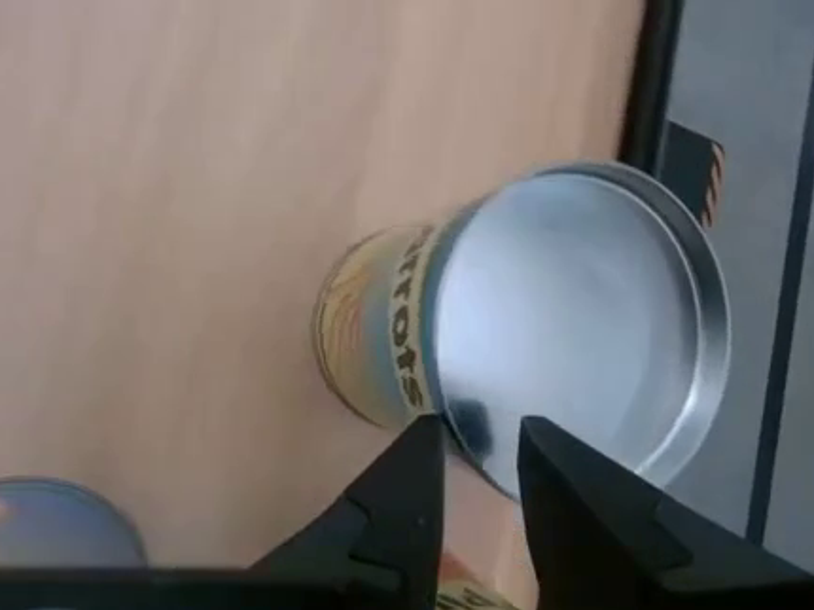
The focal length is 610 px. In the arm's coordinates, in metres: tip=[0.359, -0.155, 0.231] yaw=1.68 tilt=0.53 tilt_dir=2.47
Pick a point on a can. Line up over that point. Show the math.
Can: pixel (16, 521)
Where the gripper would land: (471, 441)
Error right in the image: about -0.084 m
Error up in the image: about -0.023 m
Image right, in the arm's axes = (cos(yaw), sin(yaw)) = (cos(1.68), sin(1.68)) = (-0.109, 0.994)
Image up, in the arm's axes = (-sin(yaw), cos(yaw)) = (-0.994, -0.109)
Move = error right * image right + error up * image up = -0.084 * (-0.109, 0.994) + (-0.023) * (-0.994, -0.109) = (0.032, -0.081) m
Goal = tip + move = (0.359, -0.155) + (0.032, -0.081) = (0.391, -0.236) m
Length of the move = sqrt(0.032^2 + (-0.081)^2) = 0.087 m
Lined up to begin with (within 0.02 m)? 0.087 >= 0.02, so no
